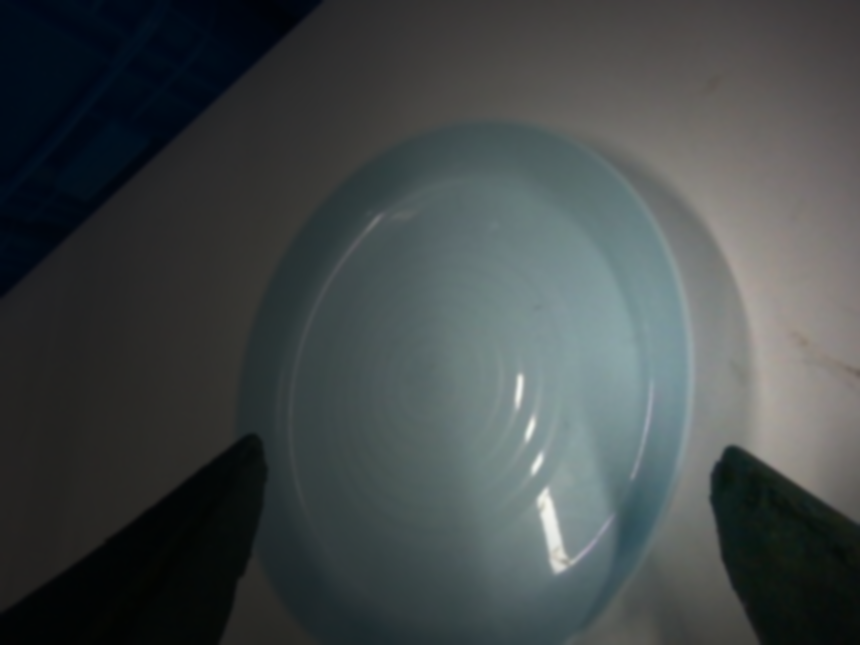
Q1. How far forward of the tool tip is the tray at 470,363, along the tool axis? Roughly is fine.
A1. Still 3 inches.

